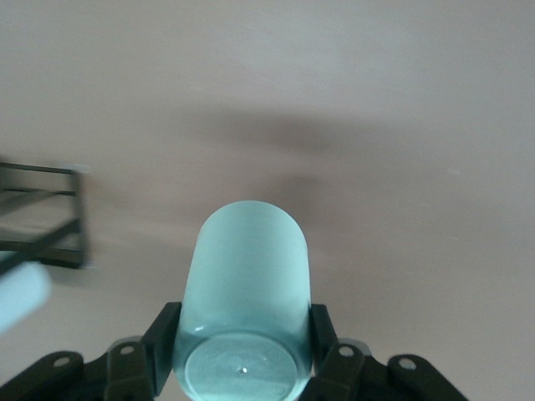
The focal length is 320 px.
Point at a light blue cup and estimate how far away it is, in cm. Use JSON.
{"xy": [242, 344], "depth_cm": 11.7}
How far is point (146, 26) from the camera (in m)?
0.319
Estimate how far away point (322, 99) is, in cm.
32.9
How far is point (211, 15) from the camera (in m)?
0.311
